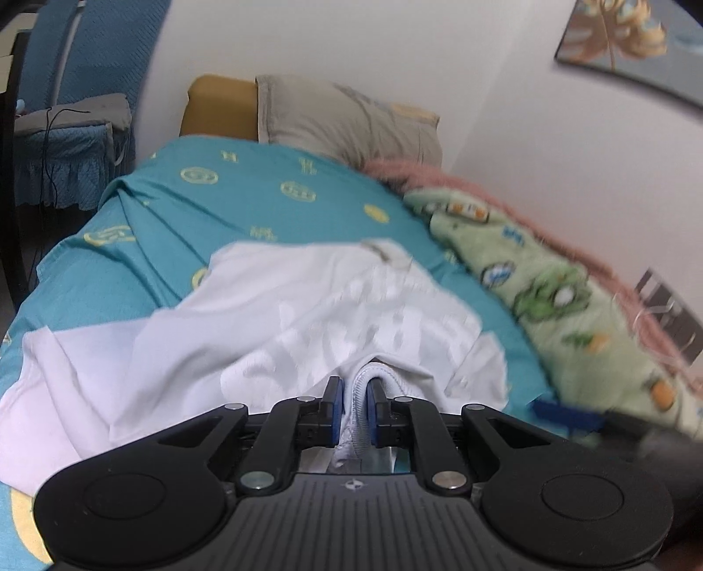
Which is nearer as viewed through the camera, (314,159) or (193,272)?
(193,272)

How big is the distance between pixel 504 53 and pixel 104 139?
1.519 metres

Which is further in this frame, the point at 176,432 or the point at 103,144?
the point at 103,144

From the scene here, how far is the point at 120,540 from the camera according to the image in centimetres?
3.4

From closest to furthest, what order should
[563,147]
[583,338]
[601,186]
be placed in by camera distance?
1. [583,338]
2. [601,186]
3. [563,147]

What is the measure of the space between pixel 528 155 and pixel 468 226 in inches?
22.20

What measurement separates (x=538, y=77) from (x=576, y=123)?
0.983 ft

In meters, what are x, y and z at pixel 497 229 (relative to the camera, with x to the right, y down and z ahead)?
(0.336, -0.183, 0.703)

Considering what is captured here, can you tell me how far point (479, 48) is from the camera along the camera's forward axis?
38.13 inches

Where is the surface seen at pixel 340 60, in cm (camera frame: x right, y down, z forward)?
(-4.9, -88.0, 92.6)

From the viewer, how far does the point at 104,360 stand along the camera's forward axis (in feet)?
0.685

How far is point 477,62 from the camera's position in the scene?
1.011 metres

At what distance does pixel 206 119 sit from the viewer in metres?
0.832

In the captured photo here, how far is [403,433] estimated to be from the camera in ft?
0.316

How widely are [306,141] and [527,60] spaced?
3.230 feet

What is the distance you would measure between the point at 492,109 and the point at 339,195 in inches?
36.23

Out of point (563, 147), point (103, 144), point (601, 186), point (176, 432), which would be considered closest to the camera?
point (176, 432)

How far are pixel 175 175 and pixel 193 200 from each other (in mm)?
131

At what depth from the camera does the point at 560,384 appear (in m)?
0.408

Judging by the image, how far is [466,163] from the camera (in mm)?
1264

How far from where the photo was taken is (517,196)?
39.93 inches

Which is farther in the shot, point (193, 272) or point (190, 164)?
point (190, 164)

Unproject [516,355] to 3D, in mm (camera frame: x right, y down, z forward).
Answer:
(273, 82, 500)
